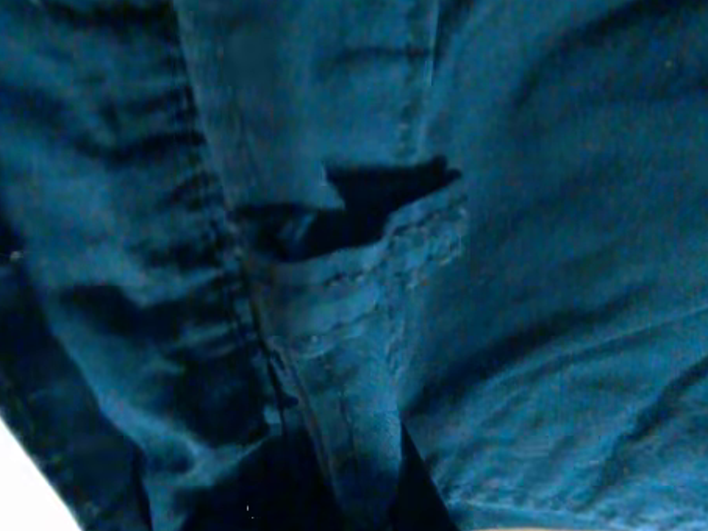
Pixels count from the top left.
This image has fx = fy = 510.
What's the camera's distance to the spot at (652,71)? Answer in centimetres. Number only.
11.0
